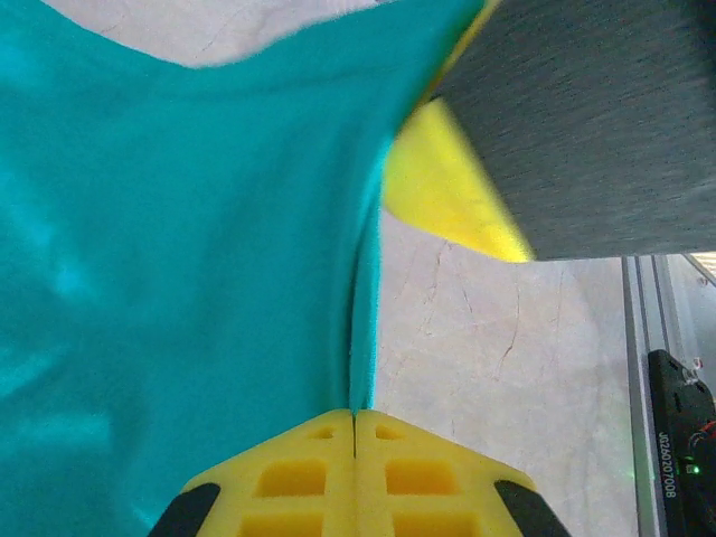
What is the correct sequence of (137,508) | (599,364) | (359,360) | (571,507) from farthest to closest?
1. (599,364)
2. (571,507)
3. (137,508)
4. (359,360)

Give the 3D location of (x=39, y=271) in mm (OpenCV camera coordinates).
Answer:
(-103, 0, 144)

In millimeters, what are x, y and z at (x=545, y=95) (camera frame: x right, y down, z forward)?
(27, -24, 61)

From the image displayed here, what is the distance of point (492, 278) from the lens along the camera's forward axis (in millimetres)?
283

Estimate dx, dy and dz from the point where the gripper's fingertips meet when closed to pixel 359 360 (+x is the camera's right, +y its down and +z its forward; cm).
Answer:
(0.1, -1.3, 1.4)

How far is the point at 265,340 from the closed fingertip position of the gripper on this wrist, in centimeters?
5.7

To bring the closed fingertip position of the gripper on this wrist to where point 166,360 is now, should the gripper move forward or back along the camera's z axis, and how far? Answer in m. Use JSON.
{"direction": "forward", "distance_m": 0.054}

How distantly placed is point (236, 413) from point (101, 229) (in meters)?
0.08

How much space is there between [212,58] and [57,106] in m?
0.09

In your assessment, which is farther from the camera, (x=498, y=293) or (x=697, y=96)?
(x=498, y=293)

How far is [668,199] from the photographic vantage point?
65 mm

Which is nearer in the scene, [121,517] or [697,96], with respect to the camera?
[697,96]

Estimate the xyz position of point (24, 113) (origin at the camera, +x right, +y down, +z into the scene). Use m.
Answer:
(-0.122, -0.058, 0.162)

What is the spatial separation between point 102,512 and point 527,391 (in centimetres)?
21.5

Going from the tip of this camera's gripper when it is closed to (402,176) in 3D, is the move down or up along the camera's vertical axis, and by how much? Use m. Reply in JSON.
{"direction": "up", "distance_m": 0.054}

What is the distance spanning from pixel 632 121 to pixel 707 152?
1.1 cm

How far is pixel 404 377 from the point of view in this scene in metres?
0.21

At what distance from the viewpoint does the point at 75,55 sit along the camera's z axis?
0.596 feet

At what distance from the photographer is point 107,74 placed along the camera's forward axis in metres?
0.19

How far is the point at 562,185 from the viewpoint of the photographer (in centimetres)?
6.8

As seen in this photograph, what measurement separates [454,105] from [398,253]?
181 mm

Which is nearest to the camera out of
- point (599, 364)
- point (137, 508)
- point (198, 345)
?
point (137, 508)

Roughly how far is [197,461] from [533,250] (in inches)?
4.59

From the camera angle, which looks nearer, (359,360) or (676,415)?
(359,360)

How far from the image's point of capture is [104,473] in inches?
5.10

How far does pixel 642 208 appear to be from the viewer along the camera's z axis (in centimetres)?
6.7

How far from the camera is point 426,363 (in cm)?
22.1
